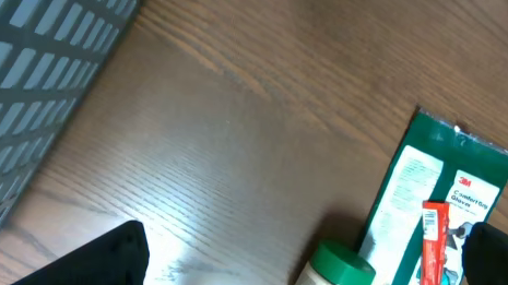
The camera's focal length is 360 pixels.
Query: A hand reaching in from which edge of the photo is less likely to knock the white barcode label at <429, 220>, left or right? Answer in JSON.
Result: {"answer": "left"}
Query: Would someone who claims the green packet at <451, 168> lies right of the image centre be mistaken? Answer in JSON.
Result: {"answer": "no"}
